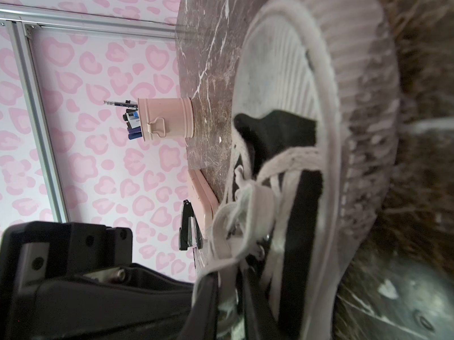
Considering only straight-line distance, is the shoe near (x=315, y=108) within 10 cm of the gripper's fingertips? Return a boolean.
True

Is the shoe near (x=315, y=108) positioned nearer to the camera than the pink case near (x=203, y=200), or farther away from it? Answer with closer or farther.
closer

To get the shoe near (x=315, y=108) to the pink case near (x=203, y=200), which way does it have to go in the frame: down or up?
down

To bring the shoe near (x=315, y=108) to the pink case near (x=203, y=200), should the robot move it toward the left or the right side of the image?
left

